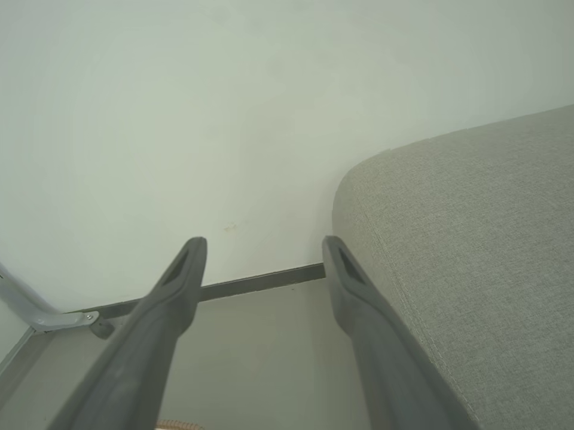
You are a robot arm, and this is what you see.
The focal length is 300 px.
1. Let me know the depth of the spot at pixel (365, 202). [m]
The distance from the camera to the spot at pixel (365, 202) is 0.402 m.
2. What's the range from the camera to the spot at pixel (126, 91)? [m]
Seen from the camera, the spot at pixel (126, 91) lies at a depth of 0.526 m.
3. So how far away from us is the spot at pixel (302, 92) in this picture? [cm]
The spot at pixel (302, 92) lies at roughly 53.2 cm from the camera.
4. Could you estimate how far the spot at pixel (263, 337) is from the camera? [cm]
The spot at pixel (263, 337) is at a depth of 65.5 cm.
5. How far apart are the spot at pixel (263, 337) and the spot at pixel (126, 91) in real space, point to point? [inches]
Taking depth into account, the spot at pixel (263, 337) and the spot at pixel (126, 91) are 22.0 in apart.
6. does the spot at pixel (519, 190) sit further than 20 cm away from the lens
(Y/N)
Y.
